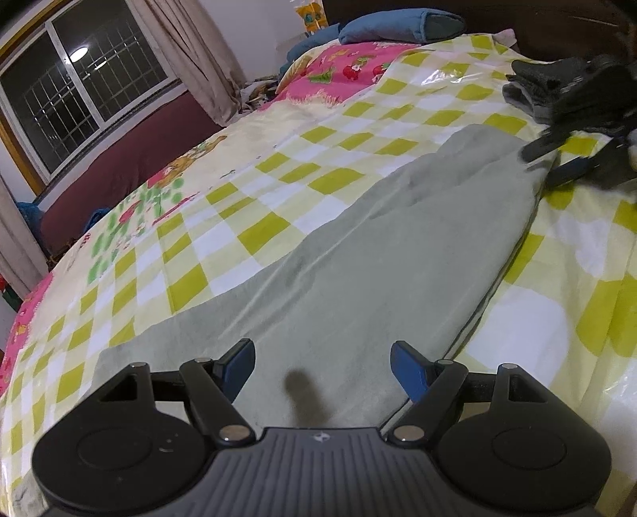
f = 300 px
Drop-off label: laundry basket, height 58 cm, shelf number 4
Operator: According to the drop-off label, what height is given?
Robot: 58 cm
Operator: Compute the depth difference, the spot at x=336, y=147 minus the spot at x=475, y=115.
Robot: about 0.108 m
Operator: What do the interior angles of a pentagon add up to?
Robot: The interior angles of a pentagon add up to 540 degrees.
Operator: how far away is the spot at x=400, y=391 from the camera in this shot
Robot: about 0.149 m
Operator: whats closer to the camera the spot at x=286, y=67 or the bed seen at x=246, y=167
Robot: the bed seen at x=246, y=167
Operator: From where this photo was taken, how far away is the grey pants seen at x=377, y=253?
Robot: about 0.232 m
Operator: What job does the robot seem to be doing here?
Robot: Folding clothes
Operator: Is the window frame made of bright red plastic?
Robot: No, the window frame is pale, with brown wood trim around it.
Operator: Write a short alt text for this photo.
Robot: A black gripper reaches toward a grey garment laid out on a bed beside a window.
